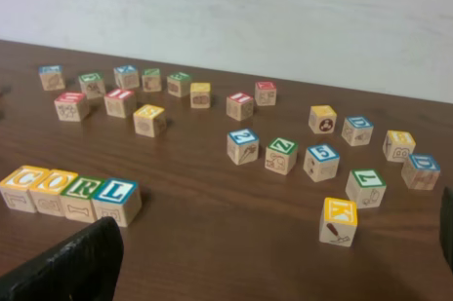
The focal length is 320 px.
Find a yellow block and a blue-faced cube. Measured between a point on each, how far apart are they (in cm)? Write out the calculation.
Yellow block: pixel (340, 208), depth ≈ 29.9 cm
Blue-faced cube: pixel (420, 169), depth ≈ 36.2 cm
Difference across the image ≈ 10.9 cm
Depth difference = 36.2 - 29.9 = 6.3 cm
Distance = sqrt(difference across the image^2 + depth difference^2) = sqrt(10.9^2 + 6.3^2) = 12.6 cm
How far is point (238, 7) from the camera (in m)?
0.575
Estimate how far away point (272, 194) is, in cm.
35.1
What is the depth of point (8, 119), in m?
0.432
